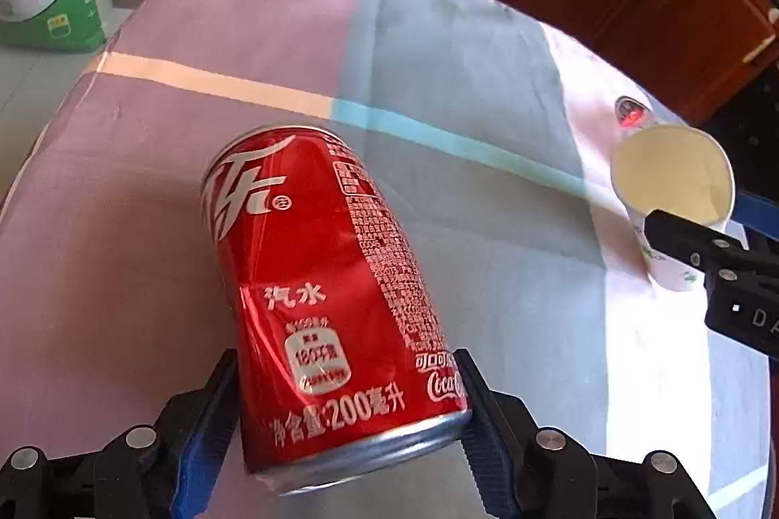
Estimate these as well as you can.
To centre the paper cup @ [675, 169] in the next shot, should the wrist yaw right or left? Right
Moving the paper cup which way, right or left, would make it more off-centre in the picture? Right
